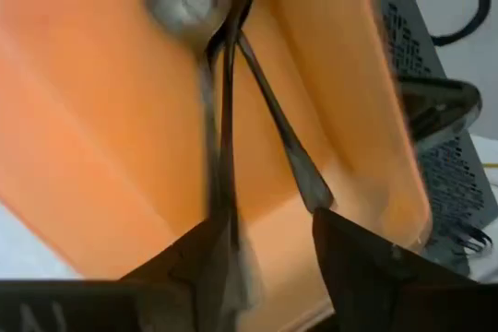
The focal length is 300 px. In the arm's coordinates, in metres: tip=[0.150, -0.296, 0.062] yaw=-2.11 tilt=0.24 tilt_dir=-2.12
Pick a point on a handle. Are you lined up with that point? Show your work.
Handle: pixel (313, 188)
Going straight down, the gripper lands at: (234, 163)
Offset right in the picture ≈ 0.047 m
Offset up in the picture ≈ -0.018 m
Picture right, in the arm's axes = (cos(yaw), sin(yaw)) = (cos(-2.11), sin(-2.11)) = (-0.513, -0.858)
Picture up, in the arm's axes = (-sin(yaw), cos(yaw)) = (0.858, -0.513)
Move = offset right * picture right + offset up * picture up = 0.047 * (-0.513, -0.858) + (-0.018) * (0.858, -0.513) = (-0.040, -0.031) m
New position = tip + move = (0.150, -0.296) + (-0.040, -0.031) = (0.110, -0.327) m
Distance to move = sqrt((-0.040)^2 + (-0.031)^2) = 0.051 m
Lined up (within 0.02 m)? 0.051 >= 0.02, so no
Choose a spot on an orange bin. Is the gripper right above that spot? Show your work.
Orange bin: pixel (73, 106)
Going straight down, the gripper lands at: (234, 163)
Offset right in the picture ≈ -0.076 m
Offset up in the picture ≈ 0.034 m
Picture right, in the arm's axes = (cos(yaw), sin(yaw)) = (cos(-2.11), sin(-2.11)) = (-0.513, -0.858)
Picture up, in the arm's axes = (-sin(yaw), cos(yaw)) = (0.858, -0.513)
Move = offset right * picture right + offset up * picture up = -0.076 * (-0.513, -0.858) + 0.034 * (0.858, -0.513) = (0.068, 0.048) m
New position = tip + move = (0.150, -0.296) + (0.068, 0.048) = (0.218, -0.248) m
Distance to move = sqrt(0.068^2 + 0.048^2) = 0.083 m
Lined up (within 0.02 m)? 0.083 >= 0.02, so no
